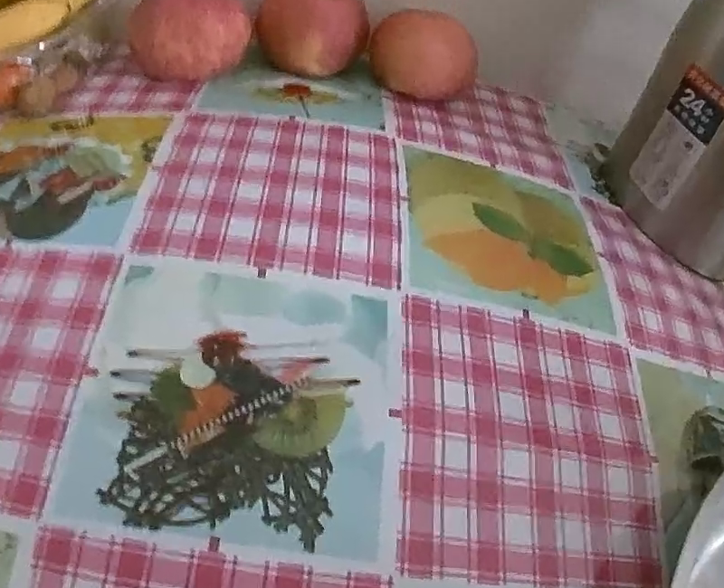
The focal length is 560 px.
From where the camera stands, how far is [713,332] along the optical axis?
0.293m

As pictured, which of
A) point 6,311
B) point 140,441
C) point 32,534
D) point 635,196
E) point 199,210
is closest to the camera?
point 32,534

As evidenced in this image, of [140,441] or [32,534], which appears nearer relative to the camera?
[32,534]

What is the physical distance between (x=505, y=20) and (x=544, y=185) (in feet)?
0.505

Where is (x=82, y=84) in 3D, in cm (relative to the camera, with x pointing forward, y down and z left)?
(32.1, -15.2, 17.3)

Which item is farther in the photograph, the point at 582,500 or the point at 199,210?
the point at 199,210

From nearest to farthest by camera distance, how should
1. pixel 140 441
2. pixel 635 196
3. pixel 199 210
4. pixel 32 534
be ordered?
pixel 32 534 → pixel 140 441 → pixel 199 210 → pixel 635 196

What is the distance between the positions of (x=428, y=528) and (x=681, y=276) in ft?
0.831

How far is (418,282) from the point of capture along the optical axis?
25.4 centimetres

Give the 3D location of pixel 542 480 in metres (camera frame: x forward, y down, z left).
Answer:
(0.203, 0.069, -0.073)

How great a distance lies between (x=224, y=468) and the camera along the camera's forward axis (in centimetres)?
17.9

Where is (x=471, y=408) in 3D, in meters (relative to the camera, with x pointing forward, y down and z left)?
(0.216, 0.044, -0.044)

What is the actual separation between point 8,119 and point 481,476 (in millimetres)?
337

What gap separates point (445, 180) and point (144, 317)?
0.592 feet

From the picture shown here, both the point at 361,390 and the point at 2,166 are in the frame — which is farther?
the point at 2,166

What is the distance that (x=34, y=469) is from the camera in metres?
0.162

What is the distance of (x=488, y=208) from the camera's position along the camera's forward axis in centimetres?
30.1

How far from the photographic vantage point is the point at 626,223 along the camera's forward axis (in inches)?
13.48

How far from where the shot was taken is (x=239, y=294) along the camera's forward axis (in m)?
0.229

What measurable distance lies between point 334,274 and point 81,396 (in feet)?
0.388

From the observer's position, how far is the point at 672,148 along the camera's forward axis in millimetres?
304

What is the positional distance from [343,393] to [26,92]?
0.271 meters

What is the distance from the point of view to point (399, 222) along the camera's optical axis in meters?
0.275
